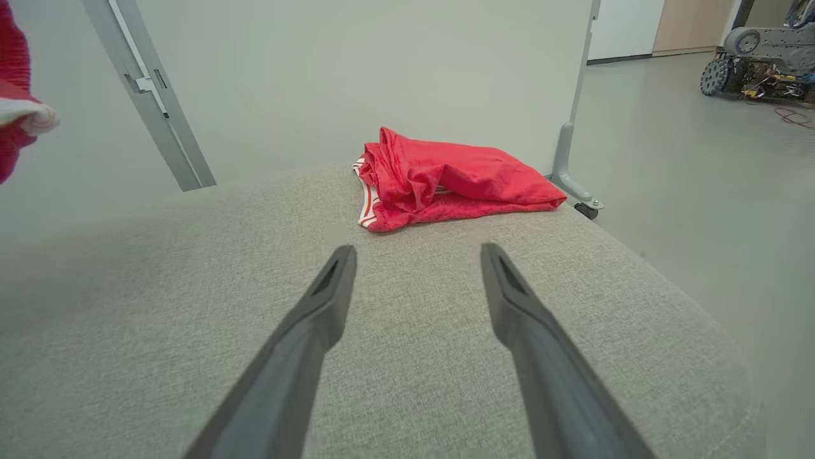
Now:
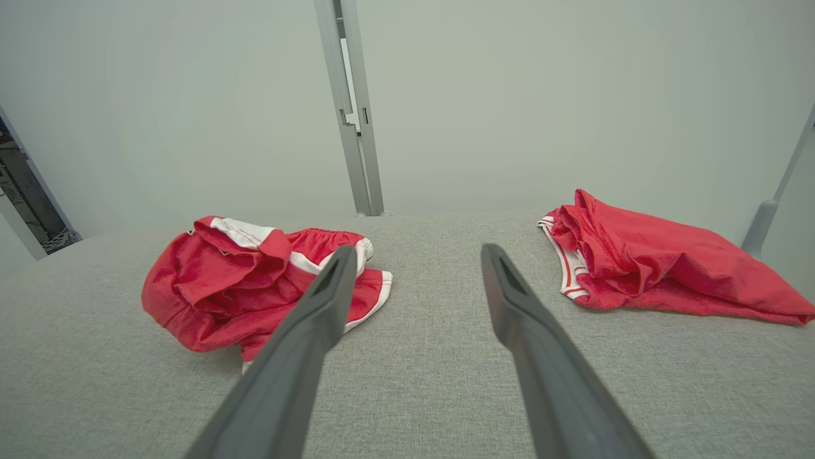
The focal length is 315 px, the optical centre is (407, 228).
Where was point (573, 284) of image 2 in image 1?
[369, 214]
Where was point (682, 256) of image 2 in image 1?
[445, 167]
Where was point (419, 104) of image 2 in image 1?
[226, 59]
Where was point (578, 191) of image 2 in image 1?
[382, 129]
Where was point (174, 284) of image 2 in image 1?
out of view
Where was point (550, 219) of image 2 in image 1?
[362, 161]
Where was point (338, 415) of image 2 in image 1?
[95, 408]
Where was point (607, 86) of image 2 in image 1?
[416, 31]
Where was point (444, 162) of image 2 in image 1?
[272, 123]
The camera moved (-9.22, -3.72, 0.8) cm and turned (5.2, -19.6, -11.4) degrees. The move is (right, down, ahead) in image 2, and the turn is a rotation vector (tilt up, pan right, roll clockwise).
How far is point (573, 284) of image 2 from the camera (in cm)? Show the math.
In image 1: (369, 214)
Lens distortion: small
Without the rotation = (369, 214) rotated by (-5.2, 19.6, 11.4) degrees = (478, 246)
Disparity in x = 478 - 573 = -95 px
Pixels from centre = 478 - 407 = 71 px
Depth = (focal length * move right - pixels from centre * move ahead) / disparity = (315 * (-9.22) - 71 * 0.8) / (-95) = (-2904.3 - 56.8) / (-95) = -2961.1 / (-95) = 31.2 cm
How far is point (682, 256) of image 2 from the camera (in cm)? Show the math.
In image 1: (445, 167)
Lens distortion: too large to triangulate
Depth by eye: about 26.3 cm
